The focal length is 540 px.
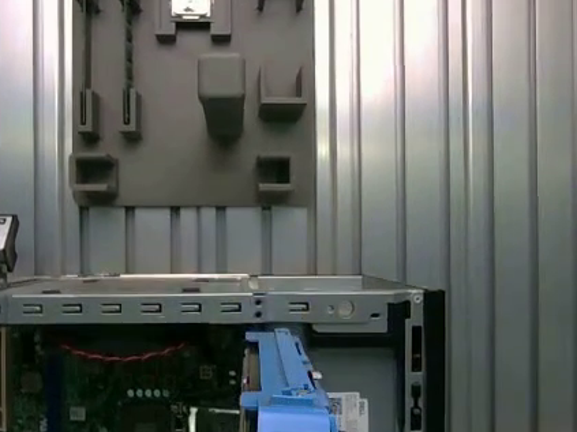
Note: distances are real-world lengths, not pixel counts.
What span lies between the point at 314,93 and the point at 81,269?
0.835ft

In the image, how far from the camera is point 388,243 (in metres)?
0.479

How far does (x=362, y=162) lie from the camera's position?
0.482 meters

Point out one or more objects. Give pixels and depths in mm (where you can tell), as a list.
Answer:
- disk (287, 417): 129 mm
- grey fixture plate (191, 76)
- motherboard (116, 417): 435 mm

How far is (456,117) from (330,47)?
12.7 cm

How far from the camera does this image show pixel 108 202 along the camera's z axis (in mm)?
455

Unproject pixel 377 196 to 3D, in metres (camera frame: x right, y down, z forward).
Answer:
(0.077, -0.016, 0.481)

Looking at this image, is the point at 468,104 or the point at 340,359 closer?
the point at 340,359

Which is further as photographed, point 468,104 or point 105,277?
point 468,104

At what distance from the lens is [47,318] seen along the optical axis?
286 mm

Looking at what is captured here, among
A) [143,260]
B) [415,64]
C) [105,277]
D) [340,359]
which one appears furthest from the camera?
[415,64]

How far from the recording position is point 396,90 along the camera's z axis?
1.615 feet

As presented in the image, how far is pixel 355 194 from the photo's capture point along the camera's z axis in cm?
48.4

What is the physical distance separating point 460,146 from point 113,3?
0.325 m

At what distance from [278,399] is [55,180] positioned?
38.2 centimetres

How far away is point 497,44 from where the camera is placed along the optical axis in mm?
500

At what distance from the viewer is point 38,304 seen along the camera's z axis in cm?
28.6

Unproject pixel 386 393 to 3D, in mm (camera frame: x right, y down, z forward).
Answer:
(57, 104, 314)
